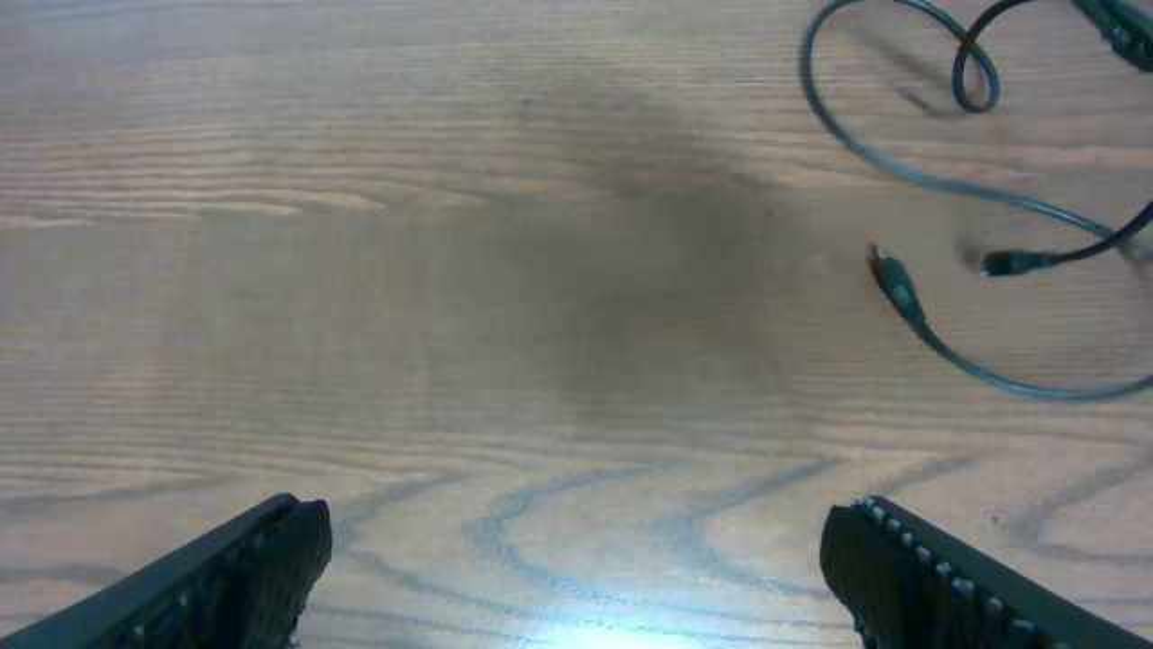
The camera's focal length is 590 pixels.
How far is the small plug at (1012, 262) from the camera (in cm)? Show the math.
True size: about 4.7 cm
Endpoints: (981, 265), (1057, 258)
Apparent size = sqrt((1057 - 981)^2 + (265 - 258)^2) = 76 px
Depth = focal length * true size / apparent size = 590 * 4.7 / 76 = 36.5 cm
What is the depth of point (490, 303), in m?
0.38
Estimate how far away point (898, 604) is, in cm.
8.5
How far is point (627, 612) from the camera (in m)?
0.33
